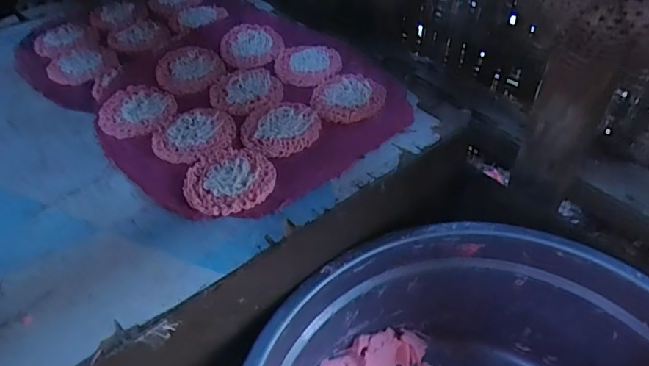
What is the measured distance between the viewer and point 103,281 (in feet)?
1.22

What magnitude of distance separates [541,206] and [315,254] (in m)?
0.28

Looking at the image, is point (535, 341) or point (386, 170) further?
point (535, 341)

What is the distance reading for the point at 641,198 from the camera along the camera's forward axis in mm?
518

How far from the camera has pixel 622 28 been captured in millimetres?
343

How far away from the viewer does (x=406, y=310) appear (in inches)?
20.55

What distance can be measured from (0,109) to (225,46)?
0.884 ft

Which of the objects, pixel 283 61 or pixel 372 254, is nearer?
pixel 372 254

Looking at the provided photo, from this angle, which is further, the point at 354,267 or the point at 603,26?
the point at 354,267

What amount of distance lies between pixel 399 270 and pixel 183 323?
8.76 inches

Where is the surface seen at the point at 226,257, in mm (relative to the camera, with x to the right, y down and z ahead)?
(-78, 60, 380)

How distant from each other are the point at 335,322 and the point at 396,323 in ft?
0.31

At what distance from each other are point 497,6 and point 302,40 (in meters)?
0.27

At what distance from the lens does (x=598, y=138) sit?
1.976 ft

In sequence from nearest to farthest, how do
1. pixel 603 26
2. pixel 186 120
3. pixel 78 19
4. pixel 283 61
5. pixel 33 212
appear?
pixel 603 26
pixel 33 212
pixel 186 120
pixel 283 61
pixel 78 19

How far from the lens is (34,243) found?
39.4 cm

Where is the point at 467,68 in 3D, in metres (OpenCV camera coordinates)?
(0.217, -0.174, 0.722)

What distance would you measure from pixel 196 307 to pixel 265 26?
1.282 feet

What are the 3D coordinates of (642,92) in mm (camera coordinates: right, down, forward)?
(365, -104, 545)

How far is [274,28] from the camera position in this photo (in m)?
0.61

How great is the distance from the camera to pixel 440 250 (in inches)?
18.79

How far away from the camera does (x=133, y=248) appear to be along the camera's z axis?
392 mm

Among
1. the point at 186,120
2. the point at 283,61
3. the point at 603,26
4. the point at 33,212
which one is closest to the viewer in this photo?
the point at 603,26
